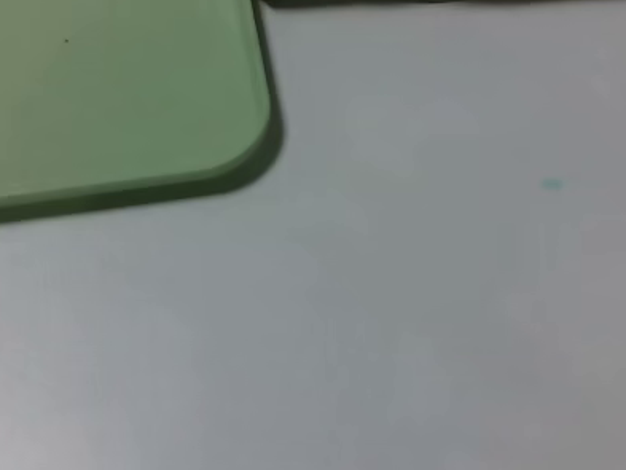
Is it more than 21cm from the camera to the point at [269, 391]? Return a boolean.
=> True
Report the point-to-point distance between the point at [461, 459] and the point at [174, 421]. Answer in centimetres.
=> 10.3cm
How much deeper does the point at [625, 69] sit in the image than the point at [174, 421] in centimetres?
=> 8.2cm
